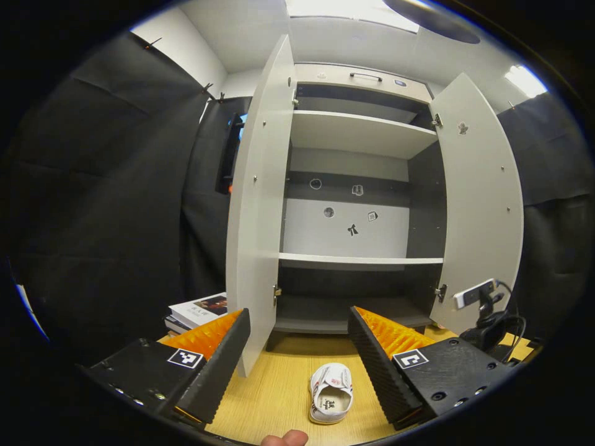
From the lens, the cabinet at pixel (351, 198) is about 70 cm away.
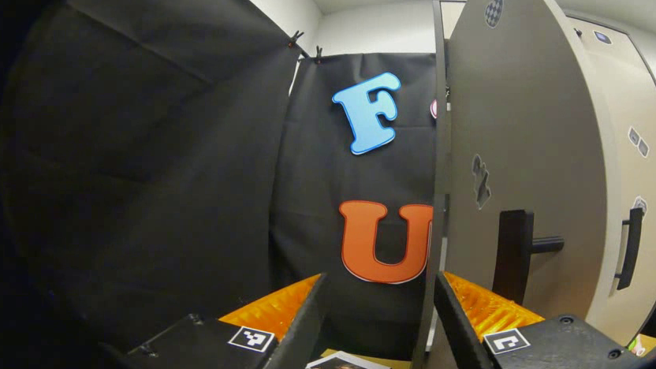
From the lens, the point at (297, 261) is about 73 cm away.
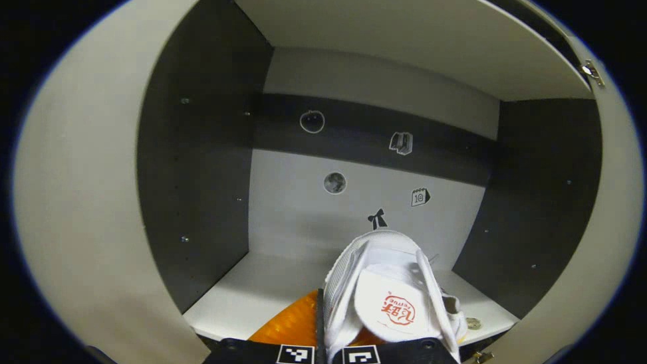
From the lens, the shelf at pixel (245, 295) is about 24 cm away.
